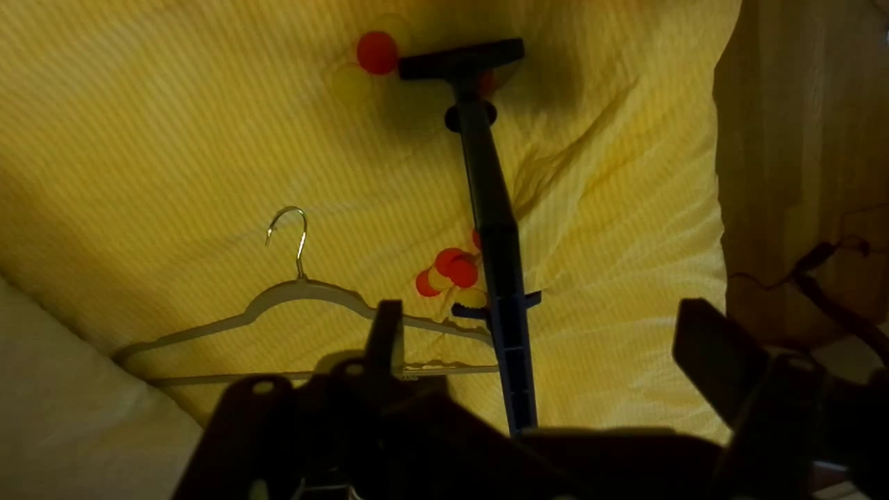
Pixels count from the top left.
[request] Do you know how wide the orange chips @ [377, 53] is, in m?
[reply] 0.032
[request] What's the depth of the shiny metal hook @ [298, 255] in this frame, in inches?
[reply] 19.1
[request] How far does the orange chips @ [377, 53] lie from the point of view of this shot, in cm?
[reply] 39.1
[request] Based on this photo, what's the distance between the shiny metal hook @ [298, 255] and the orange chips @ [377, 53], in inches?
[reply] 7.9
